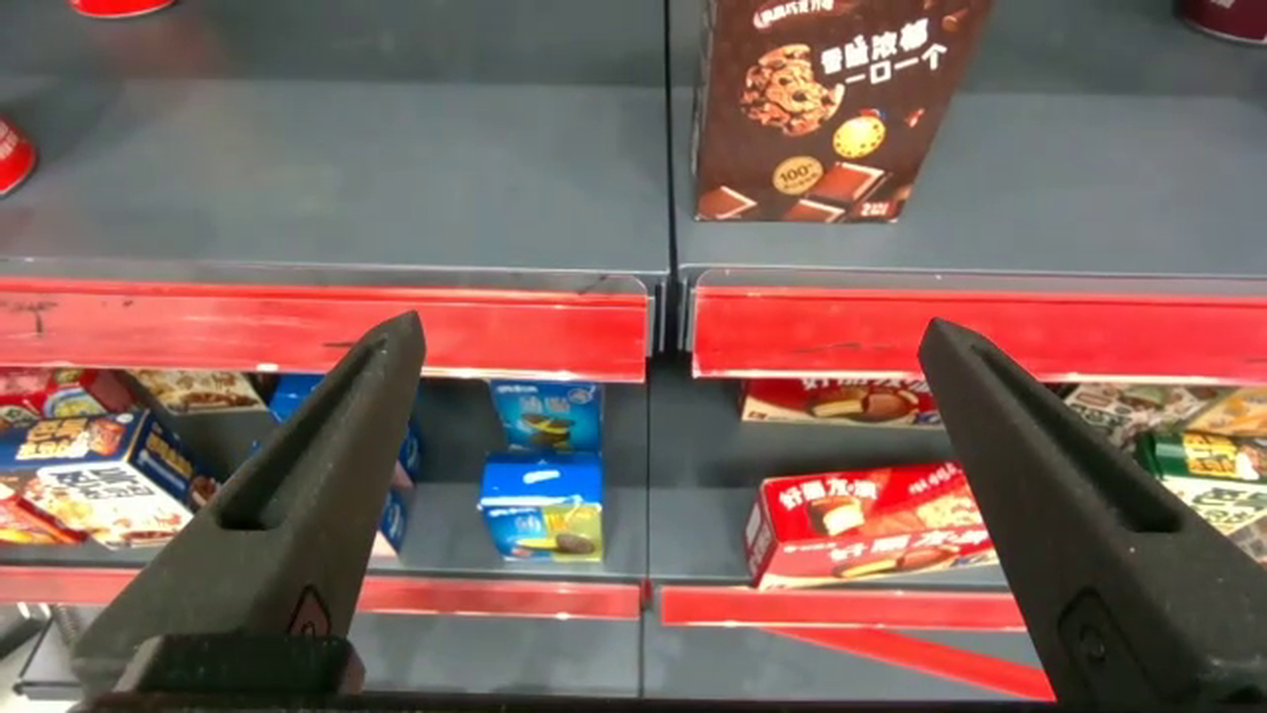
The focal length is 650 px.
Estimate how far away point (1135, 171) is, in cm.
30.3
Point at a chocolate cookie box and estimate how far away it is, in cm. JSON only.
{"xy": [834, 72], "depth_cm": 23.2}
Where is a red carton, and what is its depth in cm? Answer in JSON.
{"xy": [846, 525], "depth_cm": 50.7}
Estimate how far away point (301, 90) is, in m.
0.35
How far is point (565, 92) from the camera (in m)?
0.35
